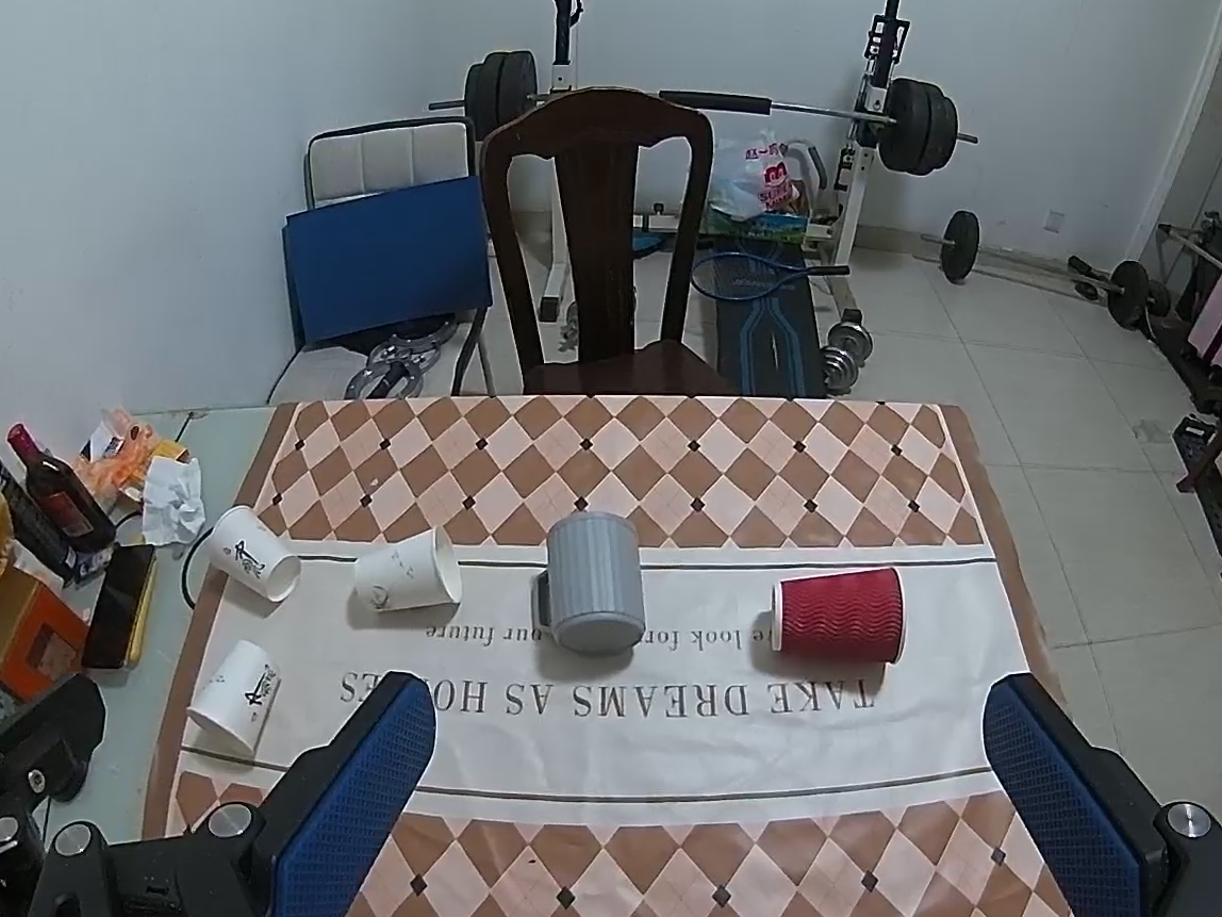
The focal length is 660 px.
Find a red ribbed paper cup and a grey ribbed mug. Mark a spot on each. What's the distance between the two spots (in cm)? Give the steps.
Red ribbed paper cup: pixel (829, 615), depth ≈ 53.9 cm
Grey ribbed mug: pixel (593, 582), depth ≈ 52.6 cm
Offset in the image plane ≈ 19.7 cm
Depth offset = 53.9 − 52.6 = 1.3 cm
Straight-line distance = √(offset in the image plane² + depth offset²) = √(19.7² + 1.3²) = 19.7 cm
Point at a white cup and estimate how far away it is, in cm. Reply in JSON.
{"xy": [415, 572], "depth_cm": 53.4}
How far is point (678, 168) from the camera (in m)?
2.241
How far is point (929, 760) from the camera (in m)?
0.525
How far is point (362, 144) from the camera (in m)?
1.140
